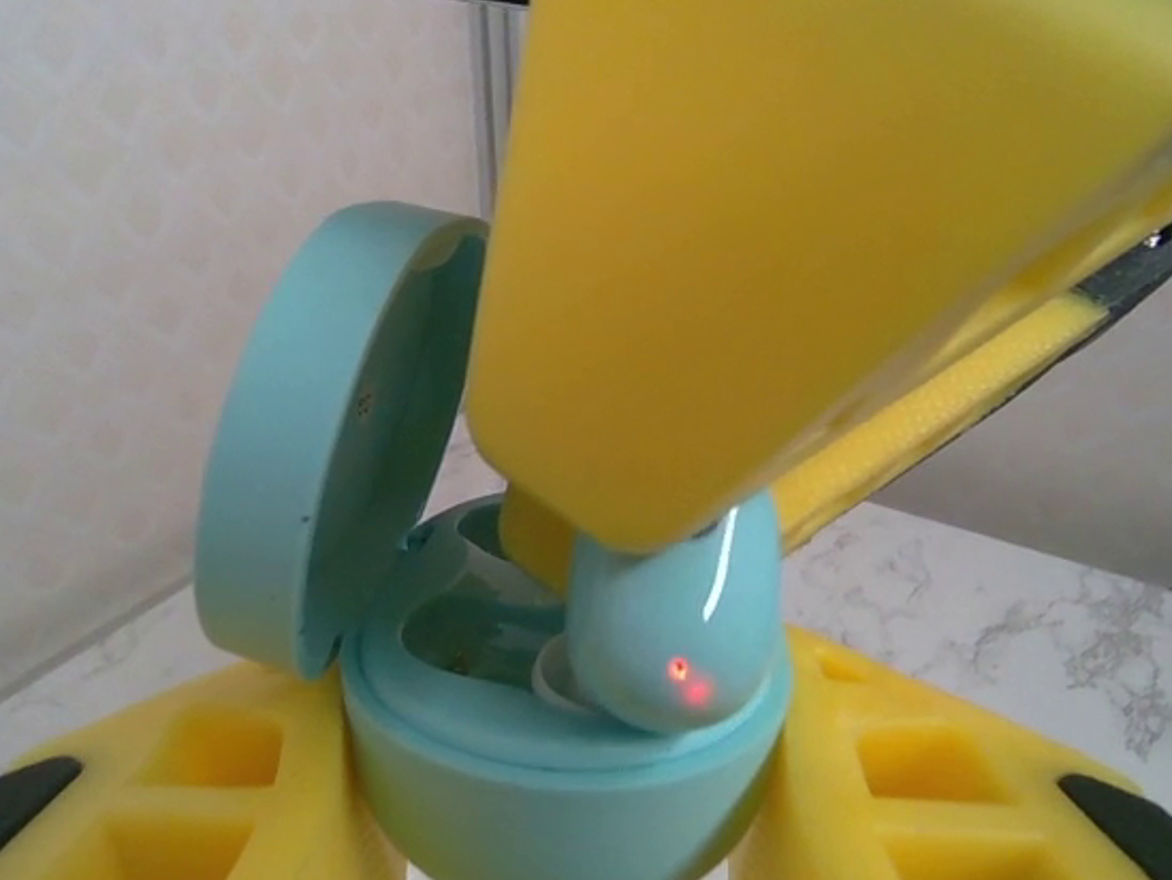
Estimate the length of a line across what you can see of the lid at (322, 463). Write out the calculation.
Real size ≈ 3.5 cm
Endpoints: (257, 661), (409, 205)
Size in pixels = √((409 - 257)² + (661 - 205)²) = 481 px
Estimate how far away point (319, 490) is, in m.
0.05
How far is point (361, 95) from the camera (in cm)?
68.2
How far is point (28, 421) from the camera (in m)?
0.52
